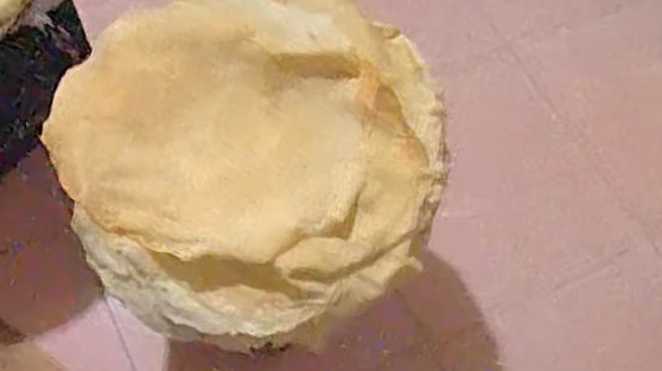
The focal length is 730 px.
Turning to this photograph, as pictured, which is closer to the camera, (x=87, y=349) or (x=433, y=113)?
(x=433, y=113)

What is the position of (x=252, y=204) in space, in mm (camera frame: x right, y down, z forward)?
(-91, 22, 836)

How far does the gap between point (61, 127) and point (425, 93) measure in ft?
1.407

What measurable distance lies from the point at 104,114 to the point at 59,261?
0.444 meters

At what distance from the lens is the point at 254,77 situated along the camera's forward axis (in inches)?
35.43

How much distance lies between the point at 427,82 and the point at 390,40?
0.071 m

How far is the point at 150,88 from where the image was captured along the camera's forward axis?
88.5 centimetres

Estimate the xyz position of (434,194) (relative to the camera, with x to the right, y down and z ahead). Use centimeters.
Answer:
(12.0, 1.1, 85.2)

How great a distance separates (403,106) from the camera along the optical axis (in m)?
0.869

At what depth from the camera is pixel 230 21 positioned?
91.5cm

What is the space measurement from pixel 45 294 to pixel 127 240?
0.496m

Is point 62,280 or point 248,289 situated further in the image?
point 62,280

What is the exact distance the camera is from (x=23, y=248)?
1193 millimetres

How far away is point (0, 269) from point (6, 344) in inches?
5.07

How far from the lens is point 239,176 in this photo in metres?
0.852

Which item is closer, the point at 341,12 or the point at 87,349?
the point at 341,12

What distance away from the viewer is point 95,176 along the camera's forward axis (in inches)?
32.33

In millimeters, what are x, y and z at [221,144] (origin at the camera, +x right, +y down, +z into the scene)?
(-131, -50, 868)

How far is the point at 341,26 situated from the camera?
883 mm

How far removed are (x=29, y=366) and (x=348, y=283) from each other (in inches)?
24.05

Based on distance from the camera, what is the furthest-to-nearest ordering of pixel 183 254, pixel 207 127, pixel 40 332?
pixel 40 332 > pixel 207 127 > pixel 183 254

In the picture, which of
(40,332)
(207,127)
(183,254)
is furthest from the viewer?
(40,332)

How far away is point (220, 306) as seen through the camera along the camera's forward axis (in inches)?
31.38
